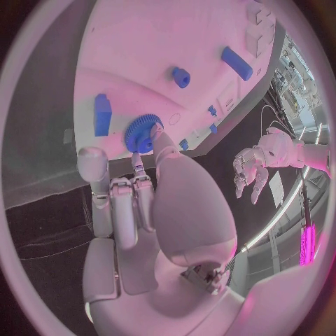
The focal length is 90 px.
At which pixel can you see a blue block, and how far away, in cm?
(102,113), 5.7 cm

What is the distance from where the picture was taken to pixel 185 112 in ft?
0.516

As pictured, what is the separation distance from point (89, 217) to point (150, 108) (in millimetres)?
691

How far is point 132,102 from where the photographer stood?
9.1cm

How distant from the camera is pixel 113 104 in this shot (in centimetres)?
8.0

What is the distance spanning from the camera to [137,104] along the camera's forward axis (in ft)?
0.315

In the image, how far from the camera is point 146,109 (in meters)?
0.110

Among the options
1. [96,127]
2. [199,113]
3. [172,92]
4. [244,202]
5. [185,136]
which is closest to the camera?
[96,127]

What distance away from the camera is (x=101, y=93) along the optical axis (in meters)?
0.063

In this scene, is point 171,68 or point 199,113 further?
point 199,113

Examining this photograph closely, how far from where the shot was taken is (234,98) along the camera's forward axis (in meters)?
0.193

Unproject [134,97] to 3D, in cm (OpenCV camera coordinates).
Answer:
(-3.3, -6.0, 8.8)

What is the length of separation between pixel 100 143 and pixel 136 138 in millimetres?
52

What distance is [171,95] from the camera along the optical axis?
3.94 inches

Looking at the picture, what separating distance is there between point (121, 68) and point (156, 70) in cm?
3.0

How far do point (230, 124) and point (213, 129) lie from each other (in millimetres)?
281

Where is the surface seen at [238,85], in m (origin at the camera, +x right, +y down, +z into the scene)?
(0.173, -0.158, 0.152)
